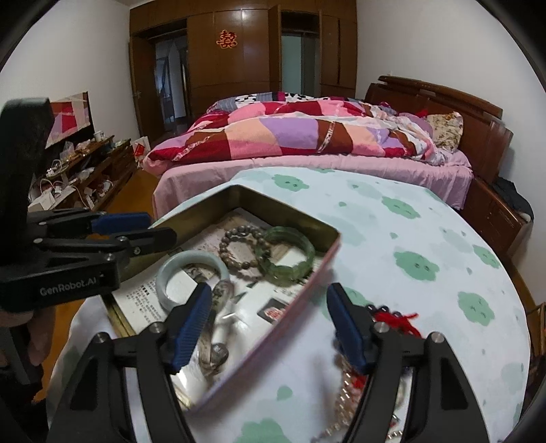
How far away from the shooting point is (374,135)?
0.899 metres

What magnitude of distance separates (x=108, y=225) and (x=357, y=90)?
3.752 metres

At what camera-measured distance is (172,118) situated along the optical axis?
146.21 inches

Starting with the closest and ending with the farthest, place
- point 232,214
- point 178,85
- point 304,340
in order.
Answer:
point 304,340 → point 232,214 → point 178,85

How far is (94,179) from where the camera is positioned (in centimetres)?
129.9

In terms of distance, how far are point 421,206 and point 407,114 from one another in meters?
1.475

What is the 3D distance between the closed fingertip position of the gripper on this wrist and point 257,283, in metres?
0.069

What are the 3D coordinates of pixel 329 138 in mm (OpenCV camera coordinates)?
(278, -412, 822)

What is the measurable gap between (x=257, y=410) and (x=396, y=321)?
0.425ft

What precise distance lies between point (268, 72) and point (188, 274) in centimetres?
328.3

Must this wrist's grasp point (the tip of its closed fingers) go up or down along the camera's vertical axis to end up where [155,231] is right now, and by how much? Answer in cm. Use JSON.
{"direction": "up", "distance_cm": 3.7}

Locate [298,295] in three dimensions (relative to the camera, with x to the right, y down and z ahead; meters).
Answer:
(0.022, 0.042, 0.135)

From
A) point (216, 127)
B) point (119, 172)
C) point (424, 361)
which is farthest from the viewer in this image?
point (119, 172)

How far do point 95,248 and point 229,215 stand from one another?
18.8cm

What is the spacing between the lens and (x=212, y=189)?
0.331 meters

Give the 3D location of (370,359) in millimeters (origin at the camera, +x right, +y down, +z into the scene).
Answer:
(39, 47, 61)

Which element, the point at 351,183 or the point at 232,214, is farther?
the point at 351,183

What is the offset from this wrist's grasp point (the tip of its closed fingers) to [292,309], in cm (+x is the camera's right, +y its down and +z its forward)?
(1.7, 1.7, 1.0)

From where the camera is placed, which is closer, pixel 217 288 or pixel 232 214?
pixel 217 288

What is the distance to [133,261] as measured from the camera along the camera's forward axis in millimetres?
178

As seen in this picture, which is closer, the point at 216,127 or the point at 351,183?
the point at 351,183

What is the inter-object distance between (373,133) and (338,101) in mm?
393

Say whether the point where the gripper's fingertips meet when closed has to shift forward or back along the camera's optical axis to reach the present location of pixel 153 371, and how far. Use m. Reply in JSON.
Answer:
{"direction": "back", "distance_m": 0.078}

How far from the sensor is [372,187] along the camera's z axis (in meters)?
0.327

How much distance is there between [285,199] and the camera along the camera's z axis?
0.303 metres

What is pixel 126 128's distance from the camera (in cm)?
215.1

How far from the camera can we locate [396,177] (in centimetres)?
84.6
